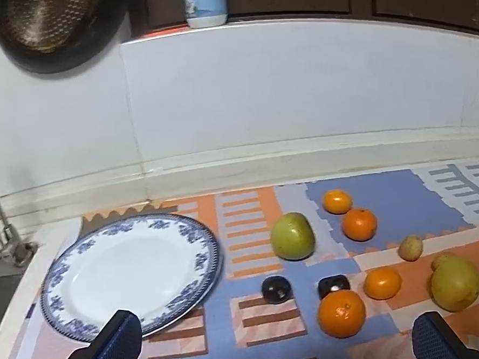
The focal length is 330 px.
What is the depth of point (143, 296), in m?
0.313
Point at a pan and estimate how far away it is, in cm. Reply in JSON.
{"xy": [54, 10], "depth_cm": 28.8}
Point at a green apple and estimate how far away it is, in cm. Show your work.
Location: (292, 235)
Opposite edges: (292, 212), (292, 261)
Size in pixels = 261 - 212 = 49 px
Physical size: about 5.0 cm
Depth = focal length * physical size / size in pixels = 330 * 5.0 / 49 = 33.7 cm
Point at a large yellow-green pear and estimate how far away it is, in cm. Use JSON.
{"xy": [456, 283], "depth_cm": 25.8}
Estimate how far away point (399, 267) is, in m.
0.336
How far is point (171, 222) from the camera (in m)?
0.416
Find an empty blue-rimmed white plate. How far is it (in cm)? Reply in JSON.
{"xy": [132, 271], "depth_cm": 34.7}
